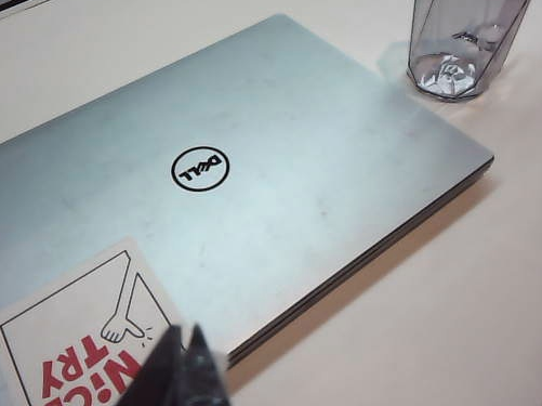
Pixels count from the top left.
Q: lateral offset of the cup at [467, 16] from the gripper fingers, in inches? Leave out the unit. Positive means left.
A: -6.4
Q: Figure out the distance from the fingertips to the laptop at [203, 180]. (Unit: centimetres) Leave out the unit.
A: 23.4
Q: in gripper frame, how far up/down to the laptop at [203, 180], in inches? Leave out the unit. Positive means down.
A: 3.9
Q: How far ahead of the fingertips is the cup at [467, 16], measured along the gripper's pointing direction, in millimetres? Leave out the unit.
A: 268
